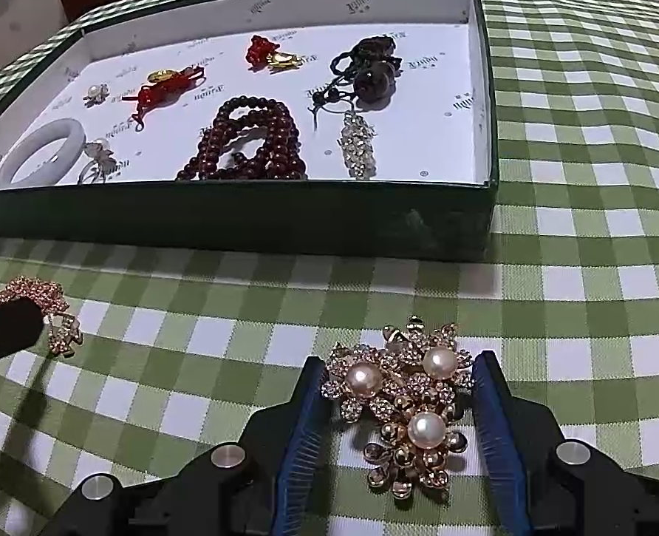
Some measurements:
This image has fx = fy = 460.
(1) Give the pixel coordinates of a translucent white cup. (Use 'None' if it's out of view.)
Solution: None
(2) Need to know the nearer one: the surface at (538, 290) or the surface at (460, 42). Use a full sentence.
Solution: Between the surface at (460, 42) and the surface at (538, 290), the nearer to the camera turns out to be the surface at (538, 290).
(3) Which one is less deep in the scene, the surface at (397, 355) or the surface at (414, 30)? Use a full sentence.
Solution: Of the surface at (397, 355) and the surface at (414, 30), the one in front from the camera's view is the surface at (397, 355).
